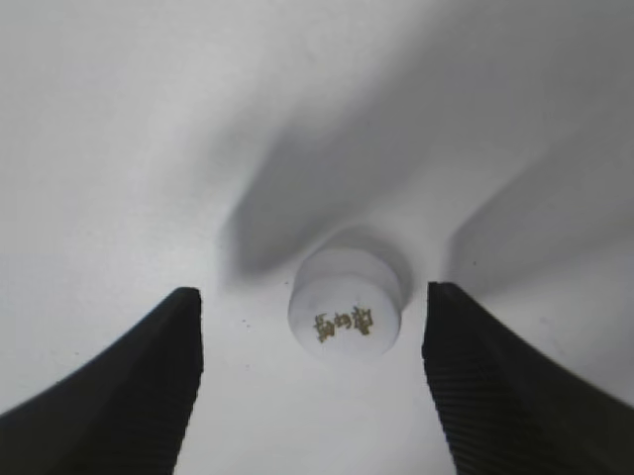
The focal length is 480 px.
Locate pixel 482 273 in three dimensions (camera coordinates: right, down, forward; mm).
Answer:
(37, 12, 109)

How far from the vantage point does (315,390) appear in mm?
128

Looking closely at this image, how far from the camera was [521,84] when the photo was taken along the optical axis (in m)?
0.09

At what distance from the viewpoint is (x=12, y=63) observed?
0.10 metres

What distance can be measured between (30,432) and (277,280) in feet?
0.20

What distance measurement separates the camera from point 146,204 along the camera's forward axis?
0.11 meters

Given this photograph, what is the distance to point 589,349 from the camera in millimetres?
112

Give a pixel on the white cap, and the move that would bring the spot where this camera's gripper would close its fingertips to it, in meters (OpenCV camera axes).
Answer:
(346, 319), offset (0.007, -0.004, -0.015)

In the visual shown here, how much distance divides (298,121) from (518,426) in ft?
0.22

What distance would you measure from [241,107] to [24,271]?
0.07 m

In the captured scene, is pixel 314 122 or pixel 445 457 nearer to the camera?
pixel 314 122

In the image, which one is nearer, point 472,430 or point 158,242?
point 472,430

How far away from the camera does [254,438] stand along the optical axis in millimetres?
137

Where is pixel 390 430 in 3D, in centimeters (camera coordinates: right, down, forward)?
(1.9, 5.6, 12.8)

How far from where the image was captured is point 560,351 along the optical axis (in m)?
0.11

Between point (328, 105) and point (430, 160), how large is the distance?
0.94 inches

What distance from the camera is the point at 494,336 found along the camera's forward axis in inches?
3.58
